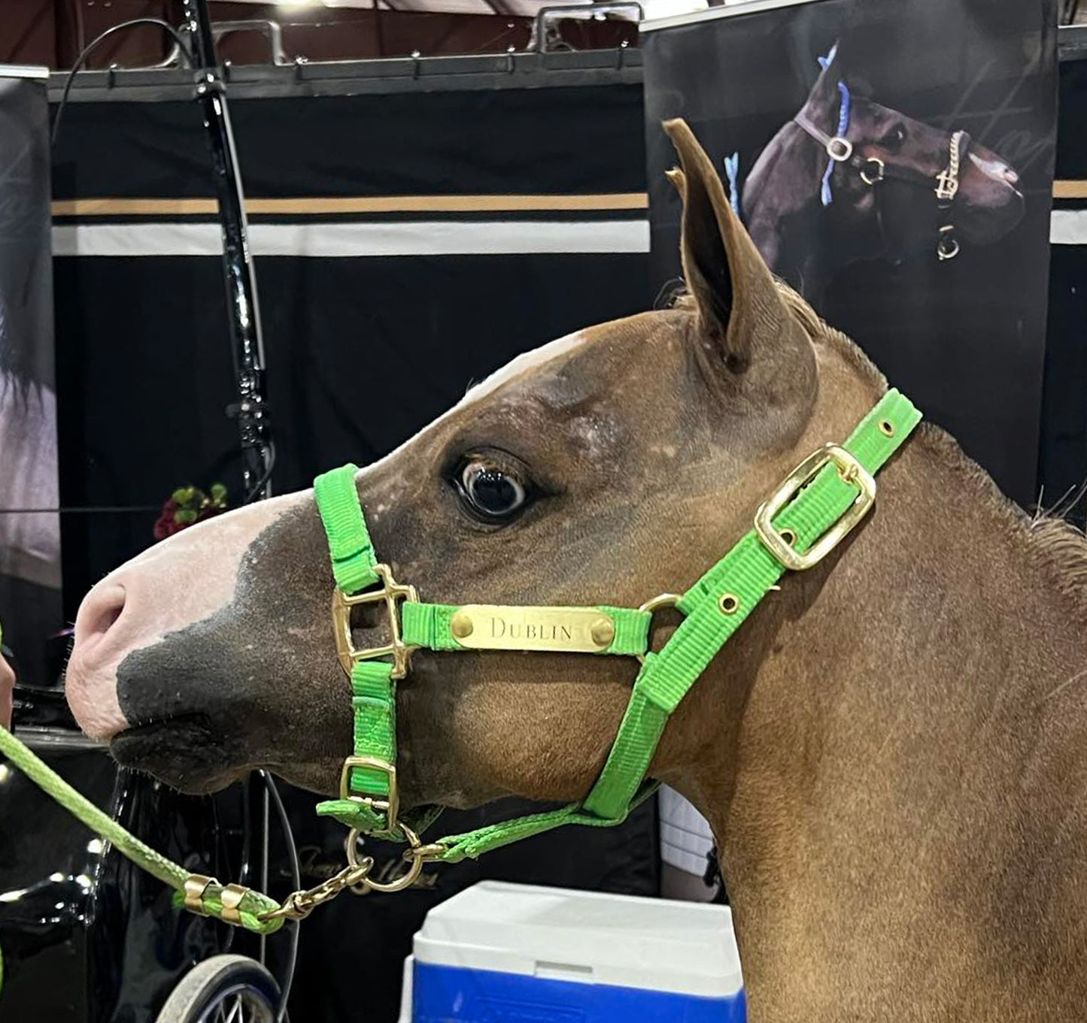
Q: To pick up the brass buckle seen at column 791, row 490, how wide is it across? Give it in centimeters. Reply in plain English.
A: The brass buckle seen at column 791, row 490 measures 4.5 cm across.
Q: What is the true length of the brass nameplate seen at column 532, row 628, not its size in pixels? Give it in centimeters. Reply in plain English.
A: Measured end to end, the brass nameplate seen at column 532, row 628 is approximately 9.2 cm.
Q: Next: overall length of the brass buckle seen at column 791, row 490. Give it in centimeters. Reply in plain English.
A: Tip to tip, the brass buckle seen at column 791, row 490 measures about 6.9 cm.
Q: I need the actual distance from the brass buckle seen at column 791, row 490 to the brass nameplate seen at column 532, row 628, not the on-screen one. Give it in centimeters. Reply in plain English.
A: Straight-line distance, the brass buckle seen at column 791, row 490 to the brass nameplate seen at column 532, row 628: 16.2 cm.
